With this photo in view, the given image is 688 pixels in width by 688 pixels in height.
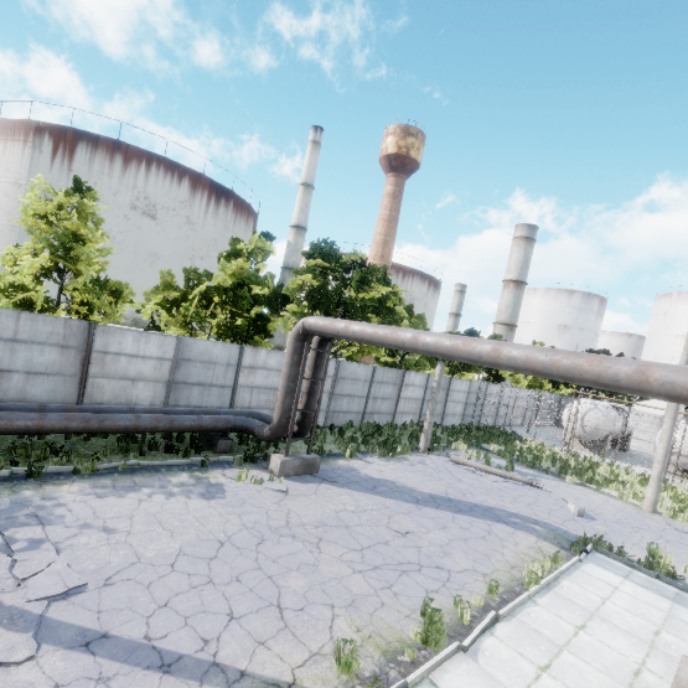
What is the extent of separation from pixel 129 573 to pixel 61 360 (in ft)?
29.2

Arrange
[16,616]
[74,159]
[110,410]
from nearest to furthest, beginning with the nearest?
1. [16,616]
2. [110,410]
3. [74,159]

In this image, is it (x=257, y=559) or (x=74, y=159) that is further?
(x=74, y=159)

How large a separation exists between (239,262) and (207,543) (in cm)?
1879

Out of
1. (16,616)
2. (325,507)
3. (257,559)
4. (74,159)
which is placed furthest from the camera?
(74,159)

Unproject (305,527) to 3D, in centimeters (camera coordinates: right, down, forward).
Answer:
(-98, 462, 975)

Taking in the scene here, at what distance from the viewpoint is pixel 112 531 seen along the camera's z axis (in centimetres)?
785

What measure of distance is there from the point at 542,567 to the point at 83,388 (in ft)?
48.3

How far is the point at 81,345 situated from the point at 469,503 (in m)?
14.5

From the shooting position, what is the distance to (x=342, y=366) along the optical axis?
2143 cm

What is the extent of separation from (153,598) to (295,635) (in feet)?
7.93

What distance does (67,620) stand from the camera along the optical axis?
17.9ft

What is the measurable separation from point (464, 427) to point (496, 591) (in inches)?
799

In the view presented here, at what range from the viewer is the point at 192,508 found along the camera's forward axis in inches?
373

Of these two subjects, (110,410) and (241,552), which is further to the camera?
(110,410)

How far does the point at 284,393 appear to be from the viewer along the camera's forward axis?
1315 cm

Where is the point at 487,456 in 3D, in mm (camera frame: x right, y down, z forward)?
(7565, 6015, 21091)

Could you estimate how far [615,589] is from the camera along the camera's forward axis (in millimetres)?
9945

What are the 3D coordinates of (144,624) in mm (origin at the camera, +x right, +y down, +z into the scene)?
(-3007, 4217, 5695)

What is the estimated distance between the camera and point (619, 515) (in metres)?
16.4

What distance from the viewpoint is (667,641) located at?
8.18 metres

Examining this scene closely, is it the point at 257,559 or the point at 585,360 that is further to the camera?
the point at 257,559

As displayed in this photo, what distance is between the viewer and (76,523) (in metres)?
7.83
